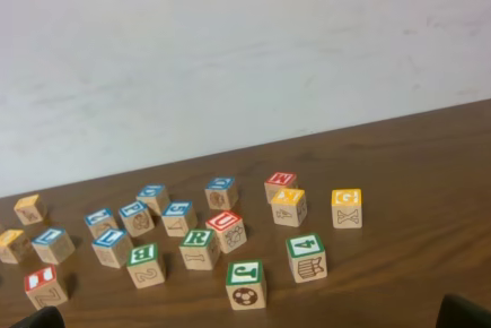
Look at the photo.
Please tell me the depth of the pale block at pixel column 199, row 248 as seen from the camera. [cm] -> 36.1 centimeters
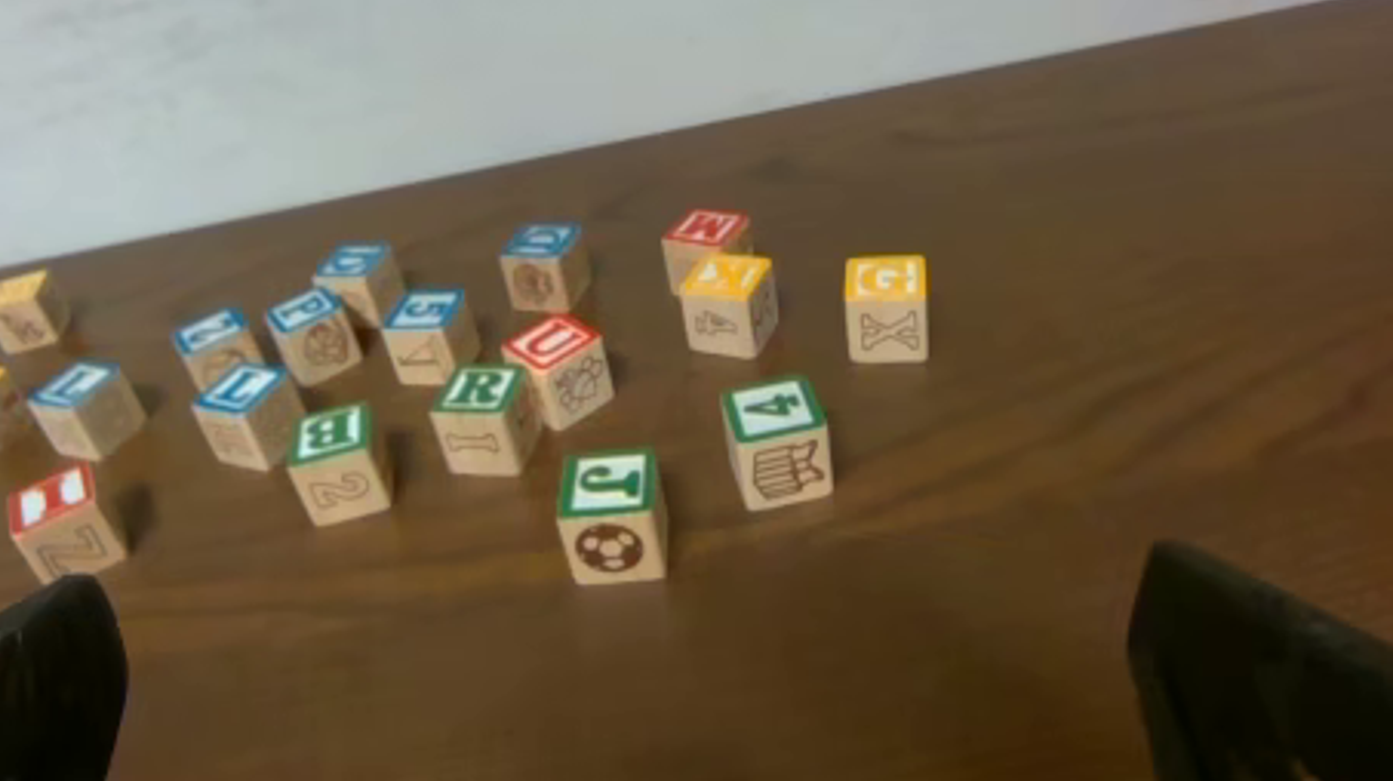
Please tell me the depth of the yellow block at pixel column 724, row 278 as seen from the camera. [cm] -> 40.6 centimeters
